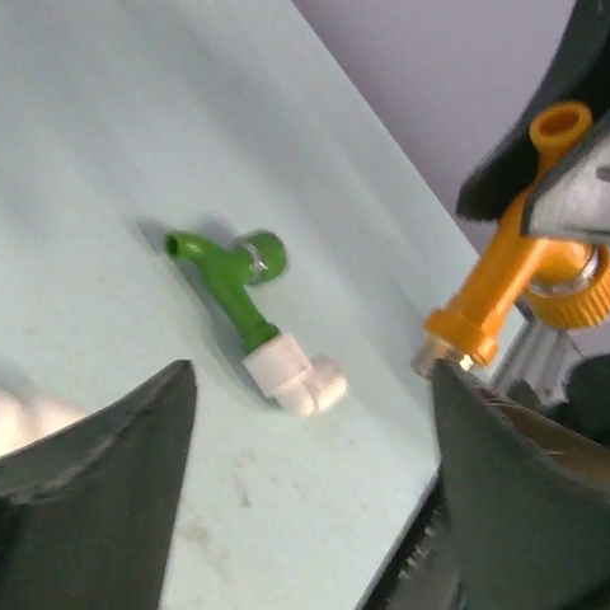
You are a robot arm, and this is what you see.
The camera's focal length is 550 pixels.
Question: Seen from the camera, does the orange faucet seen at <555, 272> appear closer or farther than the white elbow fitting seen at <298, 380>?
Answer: closer

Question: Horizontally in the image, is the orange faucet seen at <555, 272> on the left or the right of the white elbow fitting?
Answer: right

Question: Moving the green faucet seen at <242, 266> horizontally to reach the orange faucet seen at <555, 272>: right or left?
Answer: right

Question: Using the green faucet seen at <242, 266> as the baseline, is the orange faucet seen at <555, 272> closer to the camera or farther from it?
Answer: closer

